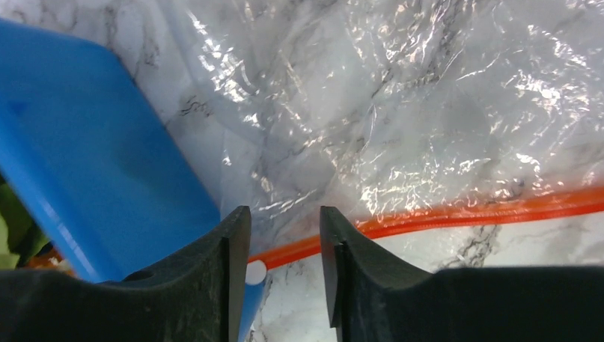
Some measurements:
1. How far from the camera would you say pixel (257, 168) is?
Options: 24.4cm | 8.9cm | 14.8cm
24.4cm
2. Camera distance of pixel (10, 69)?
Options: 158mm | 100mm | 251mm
158mm
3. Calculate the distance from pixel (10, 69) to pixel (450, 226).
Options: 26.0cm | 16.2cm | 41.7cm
26.0cm
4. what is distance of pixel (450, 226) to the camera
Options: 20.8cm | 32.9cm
20.8cm
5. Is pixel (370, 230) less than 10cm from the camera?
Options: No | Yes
No
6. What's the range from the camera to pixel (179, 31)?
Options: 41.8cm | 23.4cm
23.4cm
